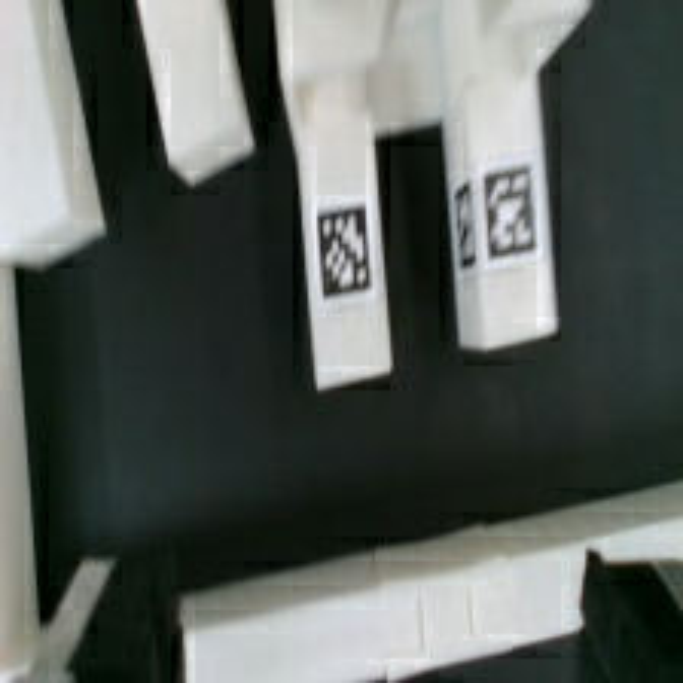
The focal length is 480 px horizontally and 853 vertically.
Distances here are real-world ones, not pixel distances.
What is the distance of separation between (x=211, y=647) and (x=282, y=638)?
0.027 metres

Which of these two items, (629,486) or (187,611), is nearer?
(187,611)

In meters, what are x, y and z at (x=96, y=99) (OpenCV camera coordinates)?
(-0.111, -0.059, 0.214)

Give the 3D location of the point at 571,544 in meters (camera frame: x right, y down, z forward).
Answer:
(0.092, 0.048, 0.197)

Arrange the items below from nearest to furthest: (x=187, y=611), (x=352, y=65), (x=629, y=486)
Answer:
(x=352, y=65) → (x=187, y=611) → (x=629, y=486)

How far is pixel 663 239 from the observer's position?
0.224 meters

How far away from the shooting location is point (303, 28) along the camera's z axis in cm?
17.1

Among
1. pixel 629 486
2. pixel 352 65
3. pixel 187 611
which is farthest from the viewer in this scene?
pixel 629 486

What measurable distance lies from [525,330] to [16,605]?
0.215 m

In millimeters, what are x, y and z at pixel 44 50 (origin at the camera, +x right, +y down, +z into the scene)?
(-120, -64, 192)

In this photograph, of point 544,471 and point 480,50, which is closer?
point 480,50

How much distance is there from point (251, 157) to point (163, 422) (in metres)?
0.078

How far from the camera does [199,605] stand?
0.674 feet

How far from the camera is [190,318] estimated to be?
216 mm

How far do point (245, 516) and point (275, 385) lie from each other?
0.118ft

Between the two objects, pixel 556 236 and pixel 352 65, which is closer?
pixel 352 65

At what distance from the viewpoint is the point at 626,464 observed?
22.3 centimetres

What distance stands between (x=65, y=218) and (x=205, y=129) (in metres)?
0.058

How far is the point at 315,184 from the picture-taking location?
188 mm

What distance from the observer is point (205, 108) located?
0.188m

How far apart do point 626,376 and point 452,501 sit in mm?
87

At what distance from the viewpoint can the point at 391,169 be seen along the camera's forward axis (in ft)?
0.719

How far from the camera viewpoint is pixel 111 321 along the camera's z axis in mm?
215
